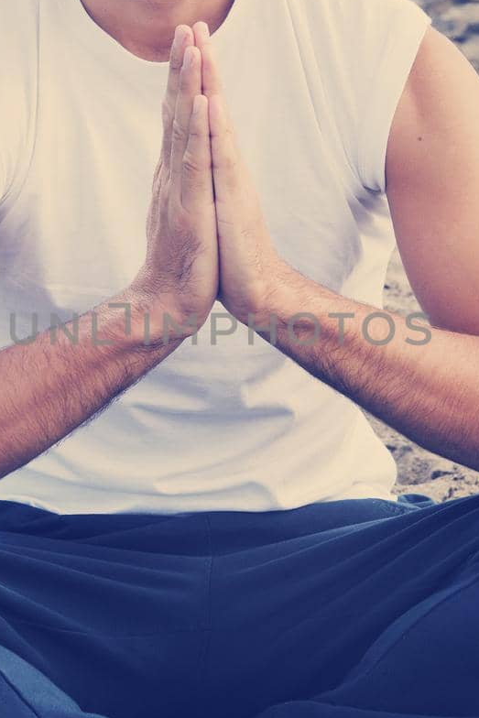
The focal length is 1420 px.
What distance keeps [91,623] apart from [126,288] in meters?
0.47

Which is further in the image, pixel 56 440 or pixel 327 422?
pixel 327 422

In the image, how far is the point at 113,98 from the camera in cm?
209

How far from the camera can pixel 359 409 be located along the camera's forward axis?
232 centimetres

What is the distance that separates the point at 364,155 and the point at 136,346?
1.56ft

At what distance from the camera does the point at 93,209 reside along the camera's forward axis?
205 cm

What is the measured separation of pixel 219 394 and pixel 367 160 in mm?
406

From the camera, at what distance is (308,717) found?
1.90 metres

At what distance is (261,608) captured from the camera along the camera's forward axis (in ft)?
6.56

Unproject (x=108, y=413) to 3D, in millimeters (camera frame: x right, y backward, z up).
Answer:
(-195, -2109, -81)

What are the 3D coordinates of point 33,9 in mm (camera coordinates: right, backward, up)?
(-309, -2112, 523)

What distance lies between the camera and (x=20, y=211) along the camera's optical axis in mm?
2047

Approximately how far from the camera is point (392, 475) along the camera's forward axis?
2.33 metres

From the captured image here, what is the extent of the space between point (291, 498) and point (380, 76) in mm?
635

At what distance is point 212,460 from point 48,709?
0.50 m

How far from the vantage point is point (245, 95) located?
2.09m

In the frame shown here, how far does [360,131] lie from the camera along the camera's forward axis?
2.06 m

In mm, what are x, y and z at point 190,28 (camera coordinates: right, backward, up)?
(-64, -1874, 438)

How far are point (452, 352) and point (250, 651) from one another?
0.51 m
